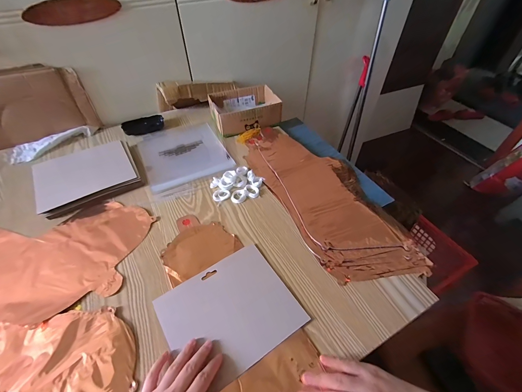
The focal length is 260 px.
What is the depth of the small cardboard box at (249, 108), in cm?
73.6
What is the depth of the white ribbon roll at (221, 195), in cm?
55.9
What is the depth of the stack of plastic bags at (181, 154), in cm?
66.4
